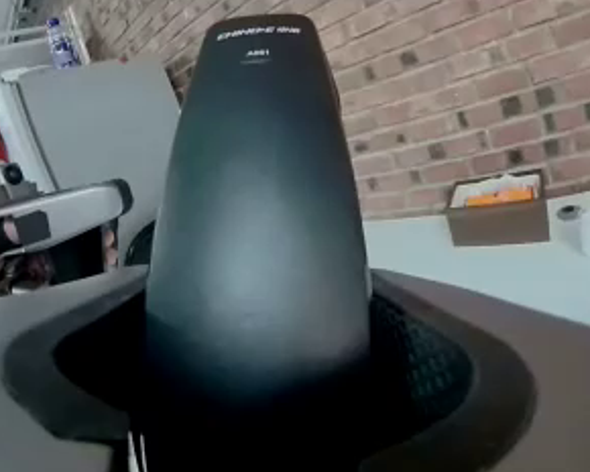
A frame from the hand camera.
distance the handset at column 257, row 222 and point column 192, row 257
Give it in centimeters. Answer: Approx. 2.0 centimeters
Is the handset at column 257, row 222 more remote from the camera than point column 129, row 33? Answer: No
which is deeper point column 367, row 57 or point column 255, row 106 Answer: Point column 367, row 57
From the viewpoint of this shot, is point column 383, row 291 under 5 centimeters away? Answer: No
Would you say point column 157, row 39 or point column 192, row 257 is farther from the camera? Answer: Point column 157, row 39
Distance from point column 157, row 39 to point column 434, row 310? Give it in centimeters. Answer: Approx. 127.0 centimeters
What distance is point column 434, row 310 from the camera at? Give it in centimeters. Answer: Approx. 8.2 centimeters
